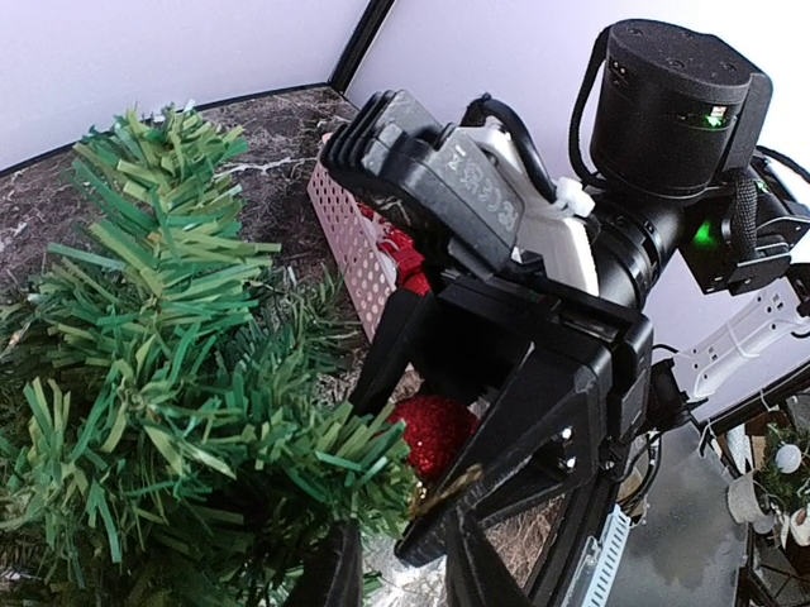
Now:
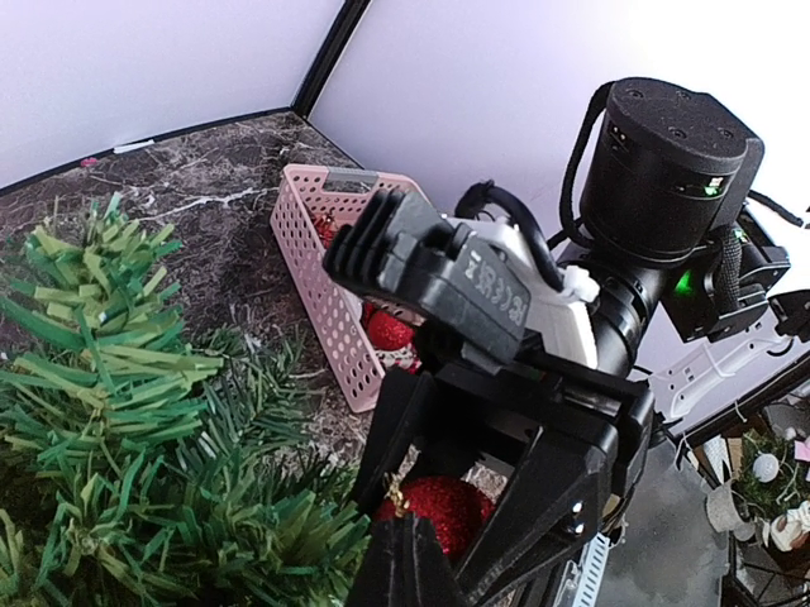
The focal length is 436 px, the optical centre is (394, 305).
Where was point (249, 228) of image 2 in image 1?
[287, 195]
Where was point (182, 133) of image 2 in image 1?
[222, 104]
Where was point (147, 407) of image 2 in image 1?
[201, 300]
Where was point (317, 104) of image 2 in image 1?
[353, 80]
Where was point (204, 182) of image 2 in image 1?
[243, 150]
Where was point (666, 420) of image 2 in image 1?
[690, 399]
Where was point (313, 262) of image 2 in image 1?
[349, 226]
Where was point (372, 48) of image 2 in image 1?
[409, 26]
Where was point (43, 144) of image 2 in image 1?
[84, 111]
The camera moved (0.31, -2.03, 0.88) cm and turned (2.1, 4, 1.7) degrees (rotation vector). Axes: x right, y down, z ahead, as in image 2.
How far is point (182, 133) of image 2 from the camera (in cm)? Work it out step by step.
Match in image 1: (222, 104)
Lens distortion: too large to triangulate
Depth ≈ 54.9 cm
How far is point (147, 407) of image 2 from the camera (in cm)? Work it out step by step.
Match in image 1: (201, 300)
Lens distortion: too large to triangulate
Depth ≈ 9.0 cm
